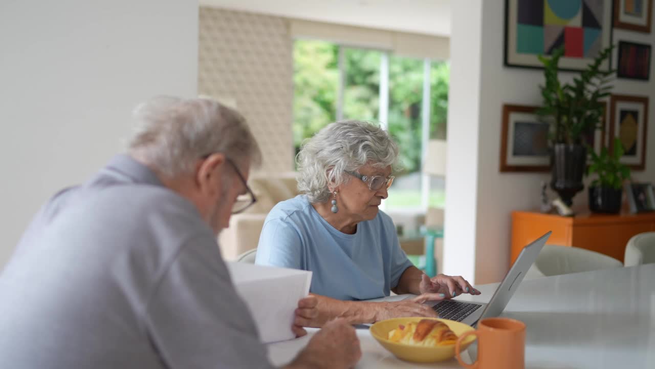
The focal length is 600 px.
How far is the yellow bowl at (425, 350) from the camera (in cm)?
114.6
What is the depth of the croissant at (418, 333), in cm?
117.6
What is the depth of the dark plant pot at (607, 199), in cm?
396.5
